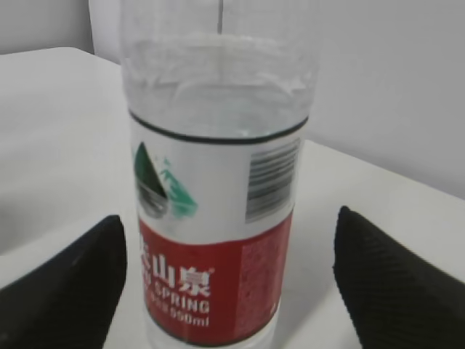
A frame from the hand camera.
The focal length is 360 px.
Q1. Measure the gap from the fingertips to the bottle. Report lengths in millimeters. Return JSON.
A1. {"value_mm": 16}

